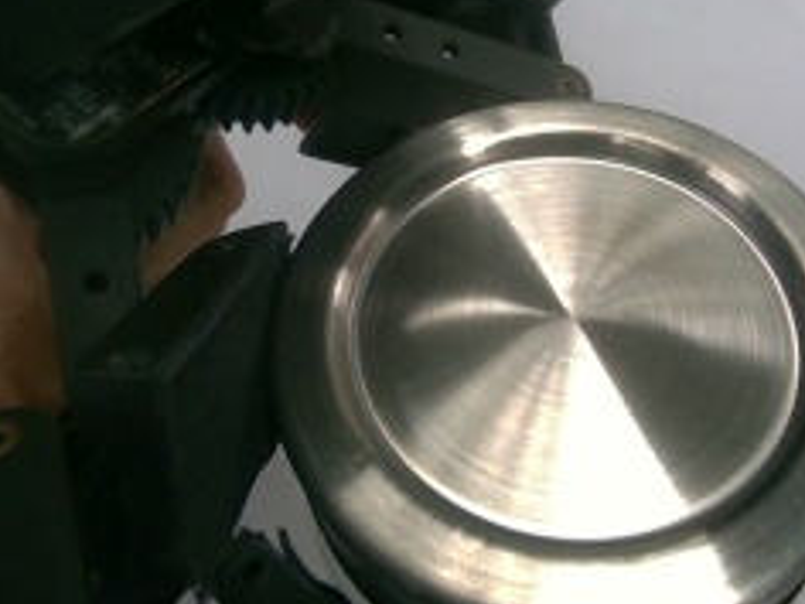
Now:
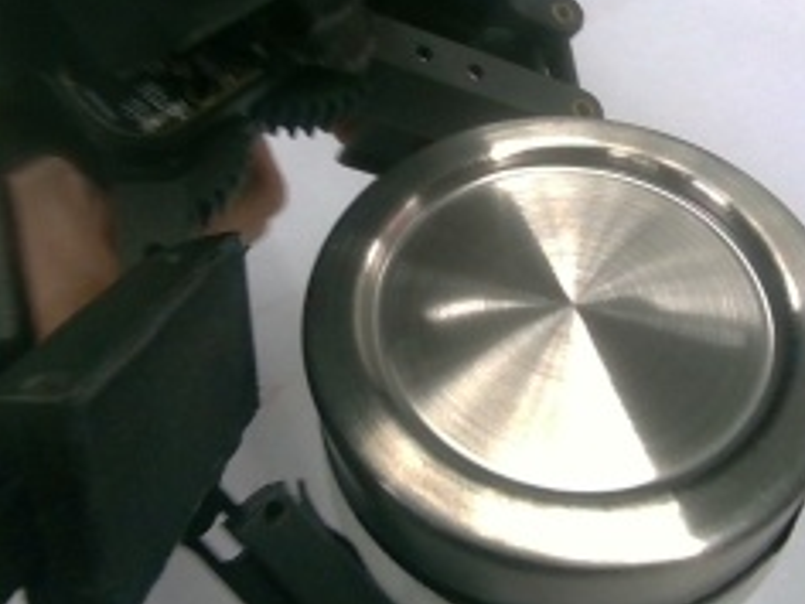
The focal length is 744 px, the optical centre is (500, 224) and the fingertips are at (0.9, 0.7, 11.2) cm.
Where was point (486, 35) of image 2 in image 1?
[459, 8]
